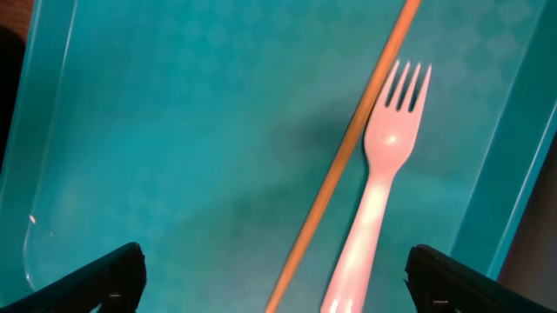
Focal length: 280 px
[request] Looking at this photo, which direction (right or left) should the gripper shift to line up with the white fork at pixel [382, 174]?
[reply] Right.
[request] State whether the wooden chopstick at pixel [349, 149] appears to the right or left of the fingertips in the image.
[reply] Right.
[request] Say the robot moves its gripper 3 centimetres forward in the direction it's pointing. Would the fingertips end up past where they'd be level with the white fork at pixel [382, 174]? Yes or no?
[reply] No.
